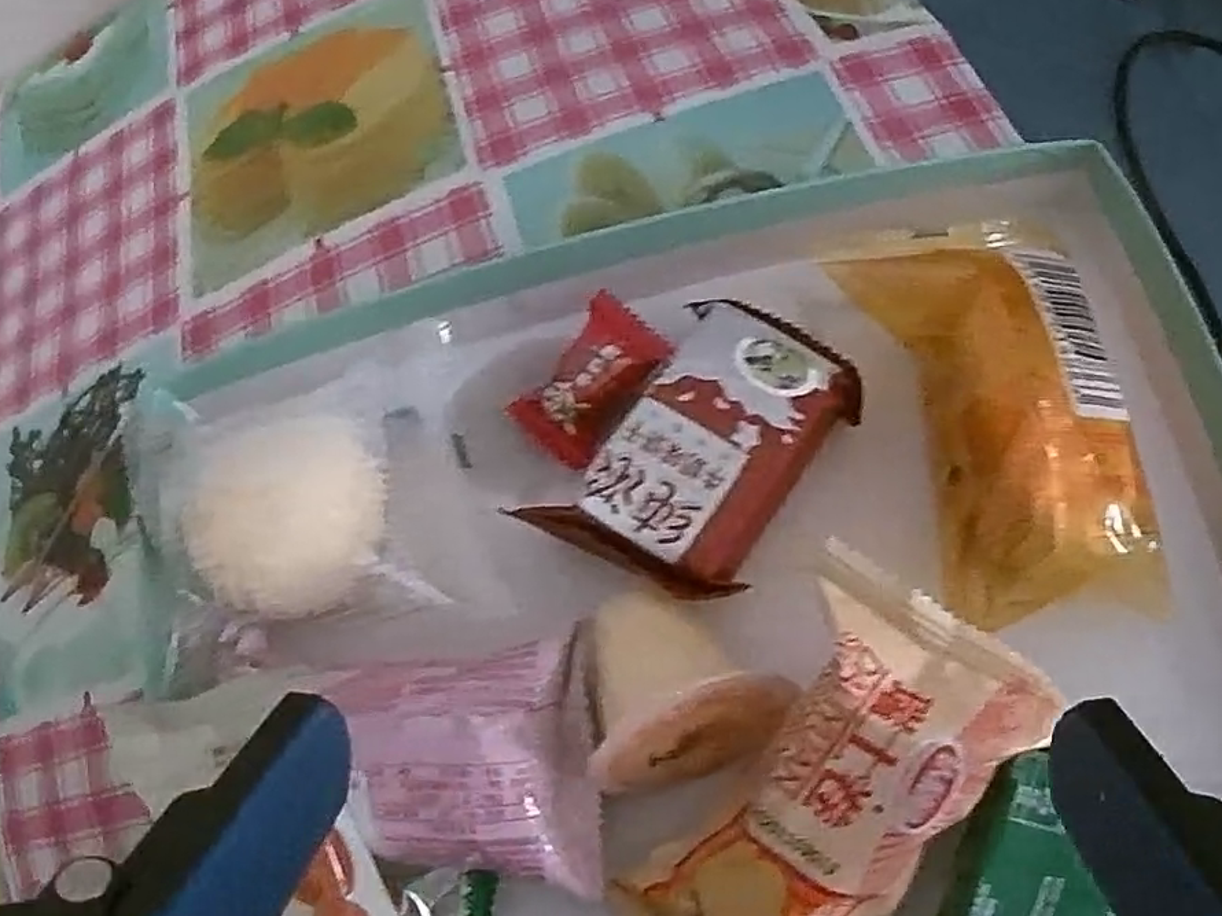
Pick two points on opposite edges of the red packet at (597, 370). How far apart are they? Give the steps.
Actual size ≈ 4.2 cm
Edge pixels: (540, 445), (638, 317)
Size in pixels = sqrt((638 - 540)^2 + (445 - 317)^2) = 161 px
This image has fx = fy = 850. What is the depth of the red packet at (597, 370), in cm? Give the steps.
Distance = focal length * actual size / size in pixels = 850 * 4.2 / 161 = 22.2 cm
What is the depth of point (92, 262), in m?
0.273
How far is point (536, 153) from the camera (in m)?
0.260
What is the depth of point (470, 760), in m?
0.164
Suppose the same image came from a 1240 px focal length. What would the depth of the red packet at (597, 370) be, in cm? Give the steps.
Distance = focal length * actual size / size in pixels = 1240 * 4.2 / 161 = 32.3 cm
